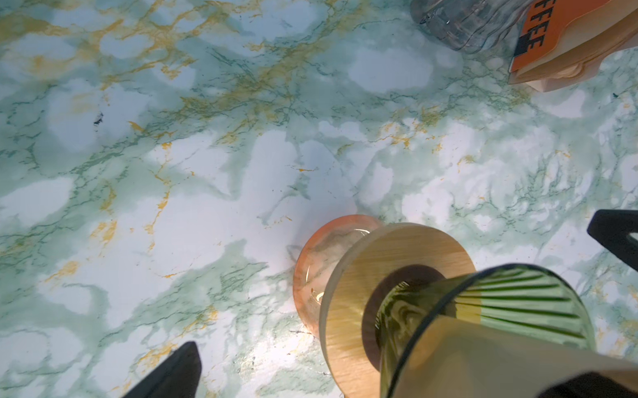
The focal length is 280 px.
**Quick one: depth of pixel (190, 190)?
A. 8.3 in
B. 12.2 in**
A

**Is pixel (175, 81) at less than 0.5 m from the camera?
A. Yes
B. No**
A

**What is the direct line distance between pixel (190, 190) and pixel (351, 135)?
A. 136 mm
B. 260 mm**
A

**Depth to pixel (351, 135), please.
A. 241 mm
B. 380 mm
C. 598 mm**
A

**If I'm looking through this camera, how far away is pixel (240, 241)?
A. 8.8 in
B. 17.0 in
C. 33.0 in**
A

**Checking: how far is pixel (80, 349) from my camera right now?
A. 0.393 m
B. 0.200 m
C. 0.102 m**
B

